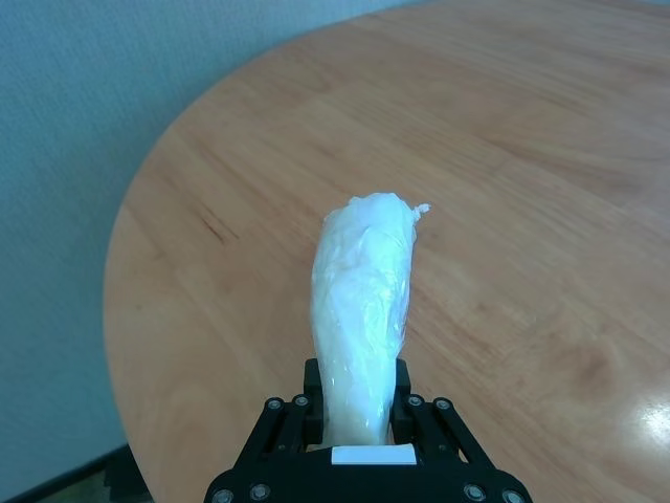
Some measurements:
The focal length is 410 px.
The point at (x=61, y=340) or the bag @ (x=362, y=321): which one is nearer the camera? Reply in plain English.
=> When the point at (x=61, y=340) and the bag @ (x=362, y=321) are compared by distance to the camera, the closer is the bag @ (x=362, y=321).
The point at (x=545, y=161) or the point at (x=627, y=271): which one is nearer the camera? Reply in plain English.
=> When the point at (x=545, y=161) and the point at (x=627, y=271) are compared by distance to the camera, the closer is the point at (x=627, y=271).
The point at (x=488, y=96) or the worktop @ (x=523, y=210): which one is nearer the camera? Reply in plain English.
=> When the point at (x=488, y=96) and the worktop @ (x=523, y=210) are compared by distance to the camera, the closer is the worktop @ (x=523, y=210).
The point at (x=398, y=57) or the point at (x=436, y=291): which one is nearer the camera? Reply in plain English.
=> When the point at (x=398, y=57) and the point at (x=436, y=291) are compared by distance to the camera, the closer is the point at (x=436, y=291).
